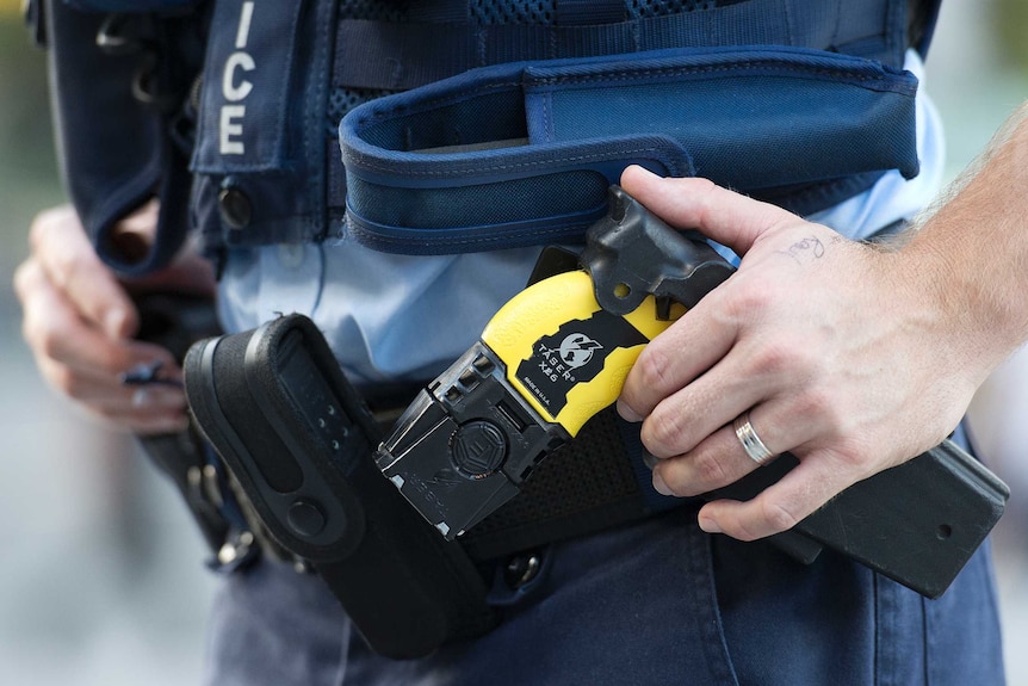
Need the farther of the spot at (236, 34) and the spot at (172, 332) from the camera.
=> the spot at (172, 332)
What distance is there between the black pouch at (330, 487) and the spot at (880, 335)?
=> 21.2 centimeters
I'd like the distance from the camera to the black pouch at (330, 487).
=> 58.6 centimeters
